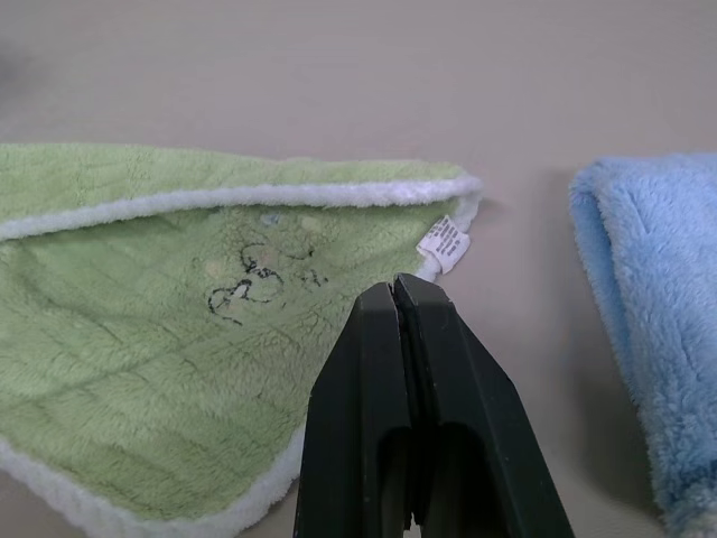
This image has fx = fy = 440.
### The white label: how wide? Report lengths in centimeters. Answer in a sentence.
I'd say 1.7 centimetres.

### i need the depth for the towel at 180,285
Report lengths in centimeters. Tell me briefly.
Around 18.2 centimetres.

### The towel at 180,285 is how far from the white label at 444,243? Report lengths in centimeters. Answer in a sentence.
My estimate is 10.9 centimetres.

